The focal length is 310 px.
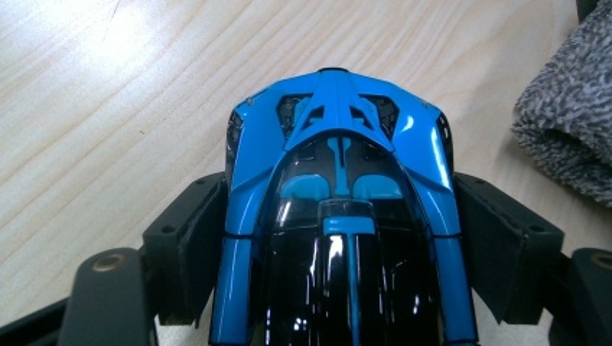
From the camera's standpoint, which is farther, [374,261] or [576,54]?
[576,54]

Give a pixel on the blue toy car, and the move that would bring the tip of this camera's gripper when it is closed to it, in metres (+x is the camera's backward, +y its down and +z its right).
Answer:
(339, 216), offset (0.046, 0.002, -0.002)

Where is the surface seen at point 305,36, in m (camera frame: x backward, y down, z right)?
(-0.140, -0.061, 0.000)

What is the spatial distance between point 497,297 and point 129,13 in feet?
0.584

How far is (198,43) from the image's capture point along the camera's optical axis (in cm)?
13.8

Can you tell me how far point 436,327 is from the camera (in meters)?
0.063

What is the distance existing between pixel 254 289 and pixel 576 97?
4.03 inches

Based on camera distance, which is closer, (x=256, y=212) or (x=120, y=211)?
(x=256, y=212)

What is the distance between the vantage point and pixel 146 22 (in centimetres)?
14.3

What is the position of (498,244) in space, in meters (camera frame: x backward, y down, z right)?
(-0.066, 0.015, 0.041)

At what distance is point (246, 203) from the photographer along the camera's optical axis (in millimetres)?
76

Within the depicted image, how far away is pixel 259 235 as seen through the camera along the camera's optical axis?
7.3 cm

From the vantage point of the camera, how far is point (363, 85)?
0.308 ft

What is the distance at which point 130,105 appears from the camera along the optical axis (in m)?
0.125

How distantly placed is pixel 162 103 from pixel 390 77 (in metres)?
0.095

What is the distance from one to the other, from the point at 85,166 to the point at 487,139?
0.152 metres

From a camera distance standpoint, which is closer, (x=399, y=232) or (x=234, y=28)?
(x=399, y=232)

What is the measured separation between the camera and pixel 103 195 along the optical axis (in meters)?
0.111
